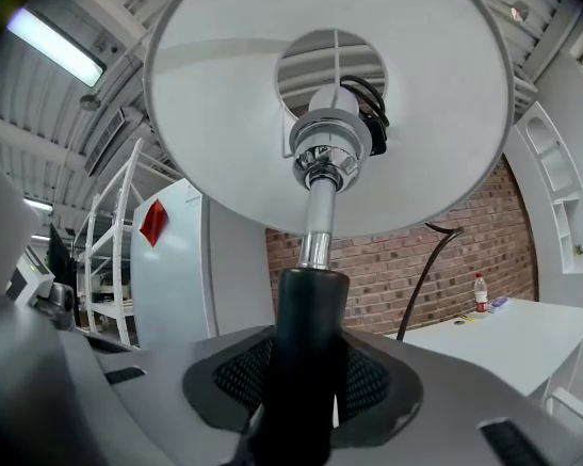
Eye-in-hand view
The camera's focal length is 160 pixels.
[INFO] Distance (the lamp at (309, 316), the spot at (430, 276)): 1062mm
[INFO] Euclidean the spot at (368, 314)–the spot at (199, 254): 885mm
[INFO] the lamp at (309, 316) camera distance: 74mm
[INFO] camera range to the spot at (322, 207): 98mm
[INFO] the spot at (430, 276) camera distance: 735mm
